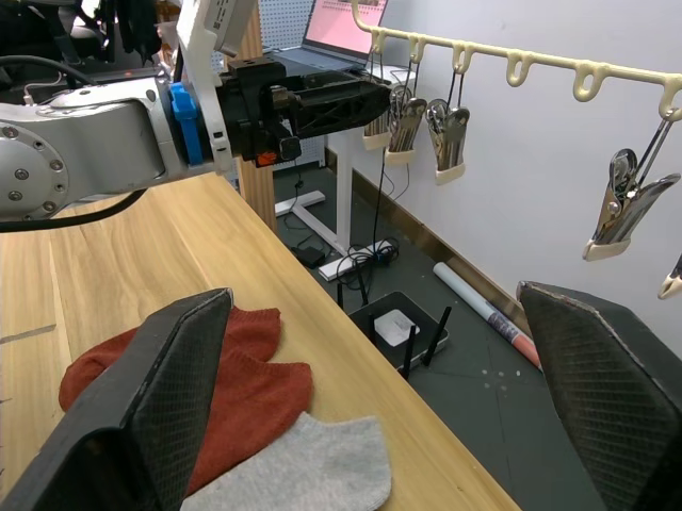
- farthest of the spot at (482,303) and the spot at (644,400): the spot at (482,303)
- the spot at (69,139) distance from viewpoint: 22.3 centimetres
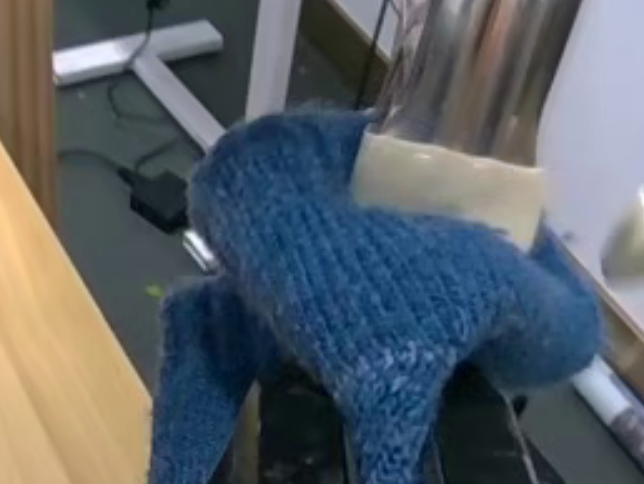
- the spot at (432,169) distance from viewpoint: 9.3 centimetres
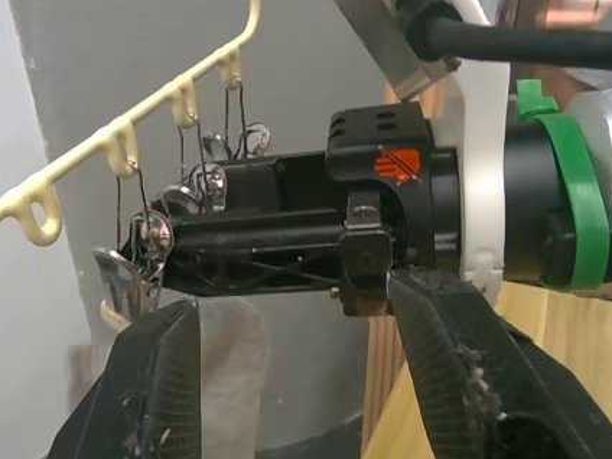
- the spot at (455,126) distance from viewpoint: 14.8 centimetres
